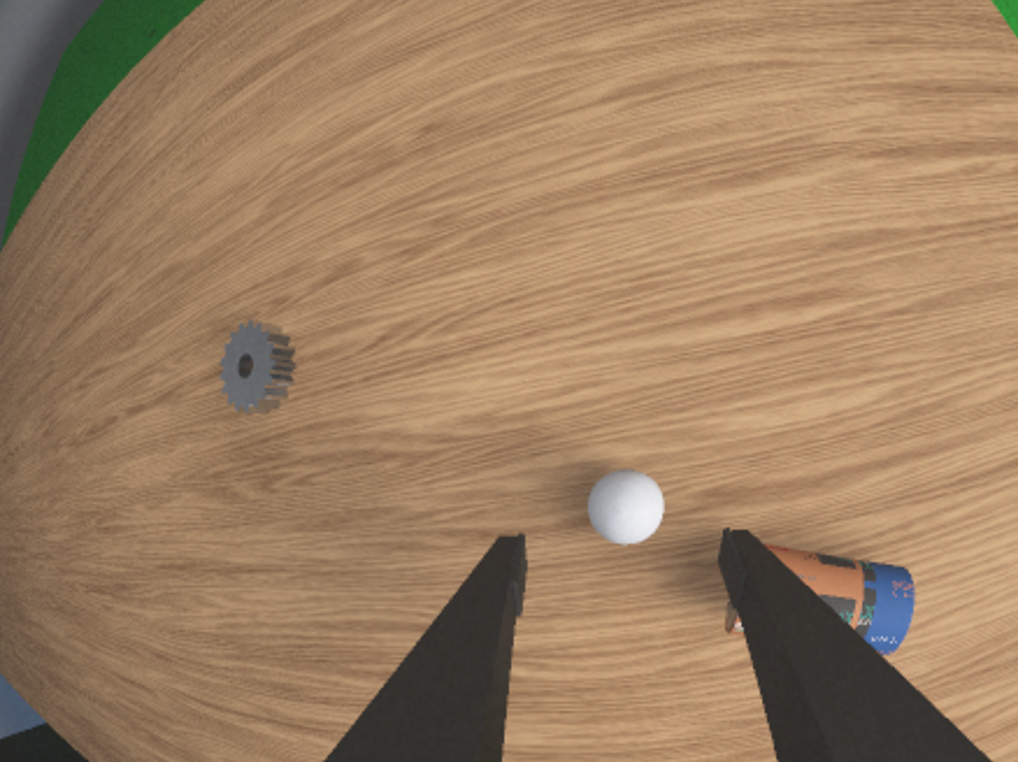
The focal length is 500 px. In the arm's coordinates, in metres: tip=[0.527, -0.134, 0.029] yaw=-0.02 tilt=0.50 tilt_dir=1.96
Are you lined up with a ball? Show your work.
Ball: pixel (626, 507)
Spot straight below the gripper: (644, 512)
Error right in the picture ≈ -0.006 m
Error up in the picture ≈ 0.002 m
Picture right, in the arm's axes = (cos(yaw), sin(yaw)) = (cos(-0.02), sin(-0.02)) = (1.000, -0.020)
Picture up, in the arm's axes = (-sin(yaw), cos(yaw)) = (0.020, 1.000)
Move = error right × picture right + error up × picture up = -0.006 × (1.000, -0.020) + 0.002 × (0.020, 1.000) = (-0.006, 0.002) m
Target = tip + move = (0.527, -0.134) + (-0.006, 0.002) = (0.521, -0.132) m
Distance to move = √((-0.006)² + 0.002²) = 0.006 m
Lined up (within 0.02 m)? 0.006 < 0.02, so yes
